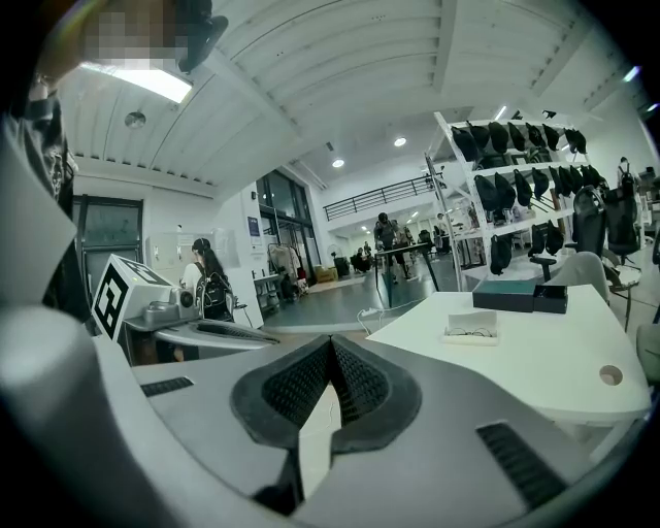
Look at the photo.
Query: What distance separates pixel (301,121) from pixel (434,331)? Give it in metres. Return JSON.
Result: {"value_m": 2.347}
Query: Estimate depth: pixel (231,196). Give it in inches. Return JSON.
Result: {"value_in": 98.4}
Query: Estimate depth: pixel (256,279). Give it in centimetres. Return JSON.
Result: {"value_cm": 277.0}
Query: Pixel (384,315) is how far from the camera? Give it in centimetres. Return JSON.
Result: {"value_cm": 174.1}
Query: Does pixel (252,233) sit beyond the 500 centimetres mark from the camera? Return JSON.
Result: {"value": false}
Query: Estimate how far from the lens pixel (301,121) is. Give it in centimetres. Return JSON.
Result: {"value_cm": 153.8}
